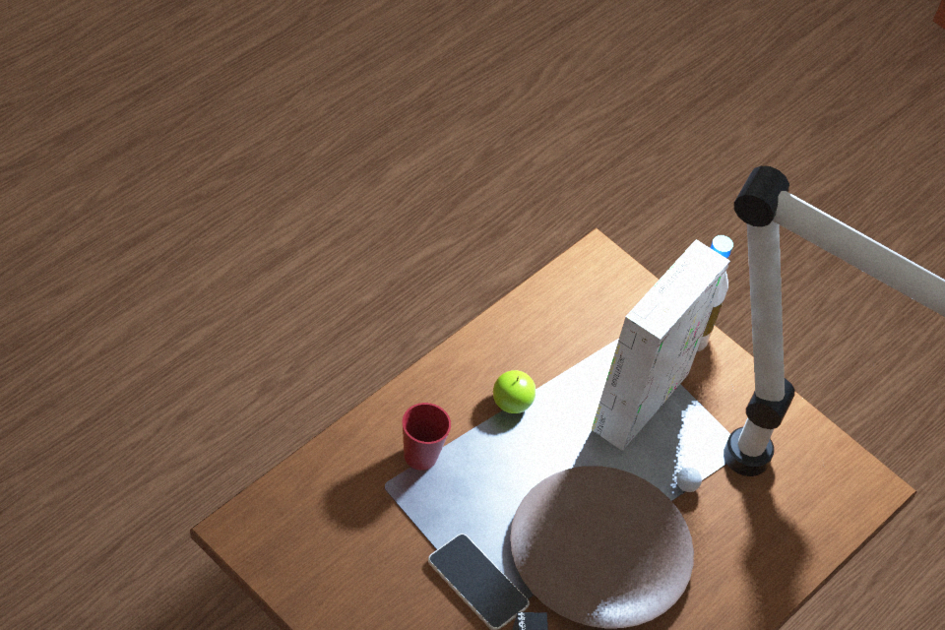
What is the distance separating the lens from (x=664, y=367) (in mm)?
2666

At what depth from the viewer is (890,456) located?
355.0cm

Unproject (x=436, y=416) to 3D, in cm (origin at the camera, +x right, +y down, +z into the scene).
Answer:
(-5.1, 14.5, 266.8)

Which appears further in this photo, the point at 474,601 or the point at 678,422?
the point at 678,422

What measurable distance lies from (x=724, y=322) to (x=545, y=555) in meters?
1.186

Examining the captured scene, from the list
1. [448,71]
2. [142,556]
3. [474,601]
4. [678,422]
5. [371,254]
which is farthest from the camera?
[448,71]

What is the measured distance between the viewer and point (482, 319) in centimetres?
287.0

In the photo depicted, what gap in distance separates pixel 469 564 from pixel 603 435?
0.304m

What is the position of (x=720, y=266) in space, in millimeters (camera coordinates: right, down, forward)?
(346, -68, 2617)

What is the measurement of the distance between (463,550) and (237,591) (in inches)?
28.99

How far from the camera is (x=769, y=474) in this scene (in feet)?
9.058

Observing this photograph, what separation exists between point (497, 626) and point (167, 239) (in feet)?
4.583

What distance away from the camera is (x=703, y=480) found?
8.992 ft

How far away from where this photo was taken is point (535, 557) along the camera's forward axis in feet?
8.580

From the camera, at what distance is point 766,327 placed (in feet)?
8.253

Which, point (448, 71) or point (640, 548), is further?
point (448, 71)

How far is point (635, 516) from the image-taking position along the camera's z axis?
2682 millimetres
